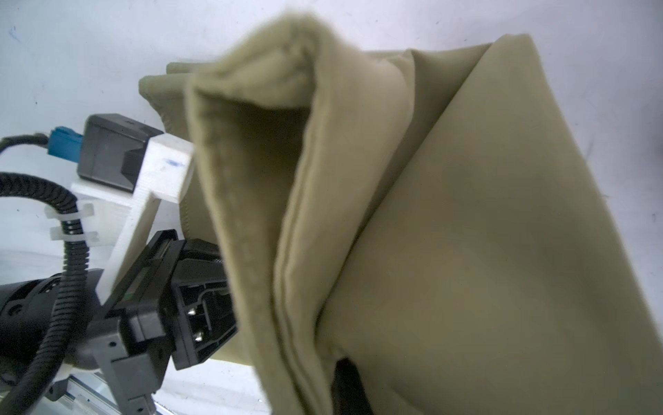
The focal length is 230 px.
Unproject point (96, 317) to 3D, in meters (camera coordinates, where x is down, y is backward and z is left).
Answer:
(0.050, -0.114, 0.112)

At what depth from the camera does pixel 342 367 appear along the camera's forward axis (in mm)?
72

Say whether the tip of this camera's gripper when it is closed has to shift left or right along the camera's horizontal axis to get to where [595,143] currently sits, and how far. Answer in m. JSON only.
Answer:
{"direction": "right", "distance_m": 0.167}

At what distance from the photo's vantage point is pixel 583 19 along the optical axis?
13.5 centimetres

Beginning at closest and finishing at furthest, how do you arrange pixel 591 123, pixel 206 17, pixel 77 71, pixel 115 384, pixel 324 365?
pixel 324 365
pixel 115 384
pixel 591 123
pixel 206 17
pixel 77 71

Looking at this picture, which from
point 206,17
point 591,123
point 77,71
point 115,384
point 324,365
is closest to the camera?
point 324,365

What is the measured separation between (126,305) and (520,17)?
0.268m

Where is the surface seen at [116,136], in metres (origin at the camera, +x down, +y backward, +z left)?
(-0.033, -0.115, 0.103)

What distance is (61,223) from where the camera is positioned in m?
0.125

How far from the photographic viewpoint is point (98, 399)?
0.276m

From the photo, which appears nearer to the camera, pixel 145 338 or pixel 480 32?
pixel 145 338

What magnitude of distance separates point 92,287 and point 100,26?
202mm

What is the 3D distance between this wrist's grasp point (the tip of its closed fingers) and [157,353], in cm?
10.2

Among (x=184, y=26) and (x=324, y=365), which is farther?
(x=184, y=26)

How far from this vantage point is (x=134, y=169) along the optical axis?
12.0 cm

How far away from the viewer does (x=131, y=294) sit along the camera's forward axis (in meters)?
0.123

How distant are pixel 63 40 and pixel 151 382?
27.6 cm

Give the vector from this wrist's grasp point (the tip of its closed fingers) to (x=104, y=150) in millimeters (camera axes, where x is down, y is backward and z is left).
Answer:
(-77, -21, 110)

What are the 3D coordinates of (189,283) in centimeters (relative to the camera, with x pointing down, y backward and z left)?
(4.2, -13.8, 8.0)

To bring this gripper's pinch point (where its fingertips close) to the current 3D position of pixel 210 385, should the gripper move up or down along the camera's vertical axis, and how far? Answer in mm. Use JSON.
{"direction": "down", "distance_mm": 117}

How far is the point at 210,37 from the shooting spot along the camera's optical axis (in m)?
0.179

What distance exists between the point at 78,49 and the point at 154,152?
0.602 feet

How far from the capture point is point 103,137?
4.51 inches

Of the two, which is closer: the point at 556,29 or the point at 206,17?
the point at 556,29

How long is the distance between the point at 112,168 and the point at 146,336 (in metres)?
0.083

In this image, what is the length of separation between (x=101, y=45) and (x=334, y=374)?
291mm

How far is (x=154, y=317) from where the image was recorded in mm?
119
